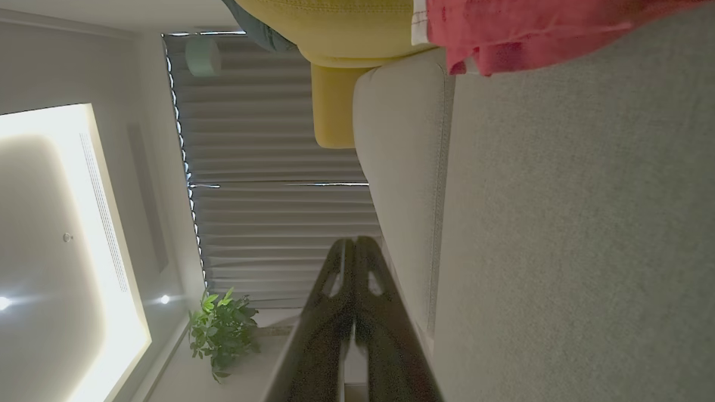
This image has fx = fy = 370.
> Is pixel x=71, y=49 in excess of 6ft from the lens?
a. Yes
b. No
a. Yes
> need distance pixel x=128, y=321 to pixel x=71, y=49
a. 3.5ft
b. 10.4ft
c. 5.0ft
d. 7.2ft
d. 7.2ft
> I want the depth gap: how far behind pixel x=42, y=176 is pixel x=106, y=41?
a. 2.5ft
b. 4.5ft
a. 2.5ft
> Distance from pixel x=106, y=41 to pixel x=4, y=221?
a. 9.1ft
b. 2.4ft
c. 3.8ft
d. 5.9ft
d. 5.9ft
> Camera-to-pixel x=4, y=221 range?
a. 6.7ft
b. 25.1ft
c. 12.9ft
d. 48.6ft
a. 6.7ft
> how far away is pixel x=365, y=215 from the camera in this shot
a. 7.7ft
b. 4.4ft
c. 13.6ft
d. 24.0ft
c. 13.6ft
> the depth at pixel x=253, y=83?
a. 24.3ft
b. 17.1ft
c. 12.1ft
c. 12.1ft
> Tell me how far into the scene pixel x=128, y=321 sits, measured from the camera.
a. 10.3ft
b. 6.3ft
a. 10.3ft
